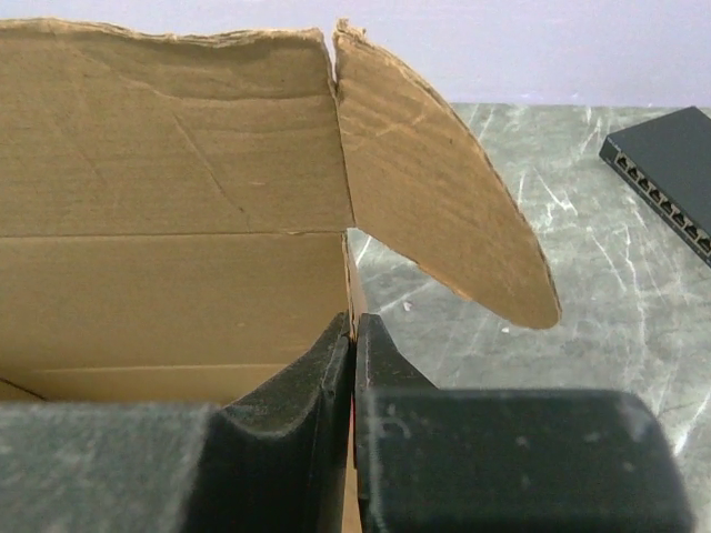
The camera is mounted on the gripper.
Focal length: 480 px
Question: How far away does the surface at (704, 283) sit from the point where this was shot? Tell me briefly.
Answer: 0.362 meters from the camera.

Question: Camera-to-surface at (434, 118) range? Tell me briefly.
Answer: Roughly 0.109 meters.

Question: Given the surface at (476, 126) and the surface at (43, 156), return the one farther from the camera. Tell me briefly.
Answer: The surface at (476, 126) is the more distant one.

